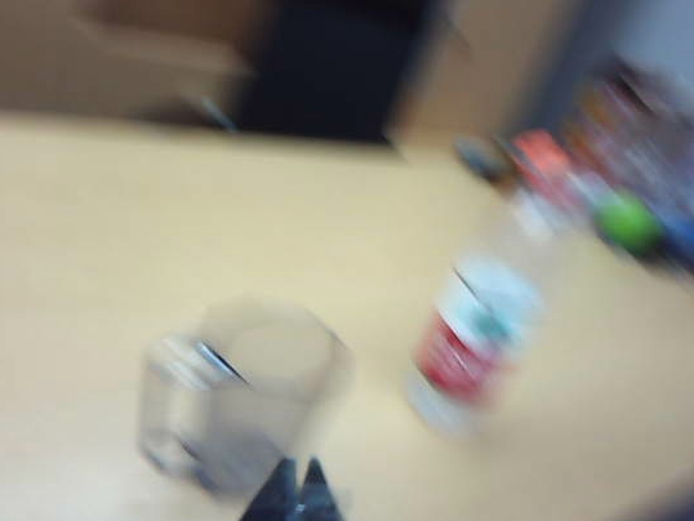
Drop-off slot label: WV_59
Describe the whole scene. This is a very blurry view of a light tabletop with a clear mug on the left and a bottle with a label on the right. Some colourful, indistinct items sit at the upper right, and dark and brown shapes are in the background. The dark tips of a gripper show at the bottom edge.
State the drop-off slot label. WV_59
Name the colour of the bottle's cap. The cap is red.
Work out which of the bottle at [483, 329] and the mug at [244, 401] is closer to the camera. The mug.
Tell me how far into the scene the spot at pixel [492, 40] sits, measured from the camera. Roughly 188.9 centimeters.
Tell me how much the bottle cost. Can't tell from the photo.
